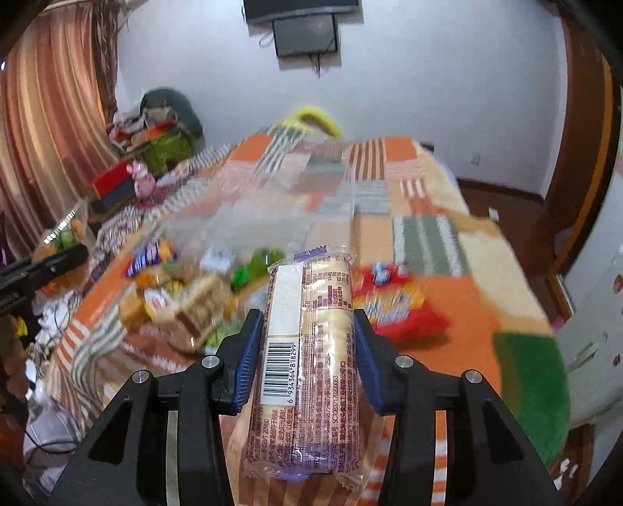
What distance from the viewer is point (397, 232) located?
12.69 inches

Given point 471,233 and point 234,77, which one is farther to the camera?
point 234,77

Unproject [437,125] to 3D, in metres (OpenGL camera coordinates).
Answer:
(0.926, 0.930, -1.303)

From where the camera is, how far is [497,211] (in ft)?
4.239

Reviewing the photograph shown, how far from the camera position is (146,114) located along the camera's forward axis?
52.45 inches

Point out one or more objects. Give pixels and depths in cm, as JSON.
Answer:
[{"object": "long pale biscuit pack", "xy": [312, 350], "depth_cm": 9.5}, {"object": "red cracker pack", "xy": [393, 300], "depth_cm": 19.7}]

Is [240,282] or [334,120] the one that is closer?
[240,282]

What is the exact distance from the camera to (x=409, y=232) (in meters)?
0.318

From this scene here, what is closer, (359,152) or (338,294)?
(338,294)

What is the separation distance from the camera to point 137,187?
0.971 metres

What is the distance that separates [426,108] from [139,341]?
5.975 ft

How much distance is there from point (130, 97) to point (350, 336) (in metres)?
2.552

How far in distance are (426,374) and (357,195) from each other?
0.398m

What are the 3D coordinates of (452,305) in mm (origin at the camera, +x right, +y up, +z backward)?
(152, -48, -210)

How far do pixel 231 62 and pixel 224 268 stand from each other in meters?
1.753

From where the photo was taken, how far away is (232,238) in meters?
0.375

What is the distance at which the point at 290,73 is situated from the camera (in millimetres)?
1261

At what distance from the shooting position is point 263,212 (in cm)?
43.3
